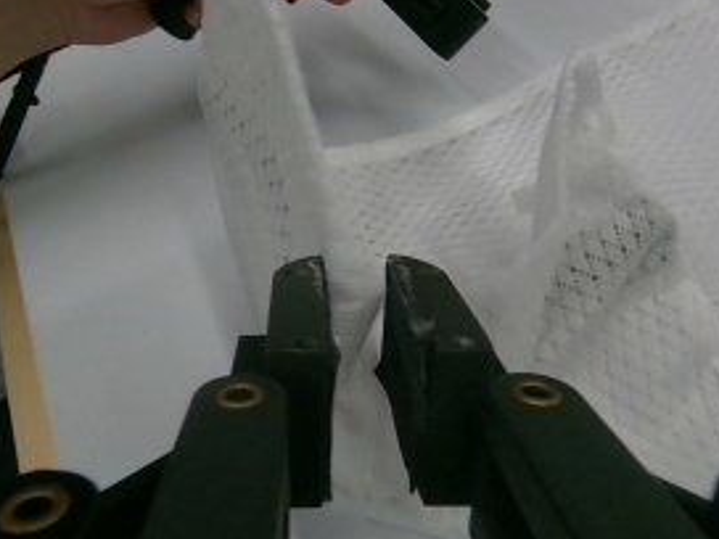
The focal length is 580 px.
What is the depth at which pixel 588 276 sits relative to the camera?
0.20 meters

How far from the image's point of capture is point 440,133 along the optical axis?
29.3 centimetres

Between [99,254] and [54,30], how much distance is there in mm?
107

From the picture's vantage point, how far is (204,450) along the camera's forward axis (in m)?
0.06

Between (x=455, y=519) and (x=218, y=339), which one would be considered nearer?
(x=455, y=519)

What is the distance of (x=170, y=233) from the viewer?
0.913 ft

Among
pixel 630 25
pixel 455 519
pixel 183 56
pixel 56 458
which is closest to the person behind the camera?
pixel 455 519

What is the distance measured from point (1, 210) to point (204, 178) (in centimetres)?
11.7

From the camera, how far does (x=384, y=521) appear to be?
18.6 cm

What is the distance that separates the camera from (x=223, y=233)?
0.894 feet

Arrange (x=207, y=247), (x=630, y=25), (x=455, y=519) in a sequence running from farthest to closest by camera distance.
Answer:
(x=630, y=25) → (x=207, y=247) → (x=455, y=519)

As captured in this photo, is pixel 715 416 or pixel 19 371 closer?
pixel 715 416

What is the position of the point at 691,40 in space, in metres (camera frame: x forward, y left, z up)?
(0.304, -0.167, 0.115)

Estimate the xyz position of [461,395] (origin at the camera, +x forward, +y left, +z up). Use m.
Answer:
(0.079, -0.014, -0.017)

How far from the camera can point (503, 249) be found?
0.803 feet

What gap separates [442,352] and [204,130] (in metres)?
0.28

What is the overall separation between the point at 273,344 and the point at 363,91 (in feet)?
0.89

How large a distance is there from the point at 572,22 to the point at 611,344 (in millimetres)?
209

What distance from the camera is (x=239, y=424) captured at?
0.06 m

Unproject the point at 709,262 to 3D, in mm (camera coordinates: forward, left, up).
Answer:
(225, -132, 2)

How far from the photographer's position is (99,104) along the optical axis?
358mm

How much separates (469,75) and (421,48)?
0.04 metres

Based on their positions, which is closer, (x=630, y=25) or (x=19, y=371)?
(x=19, y=371)
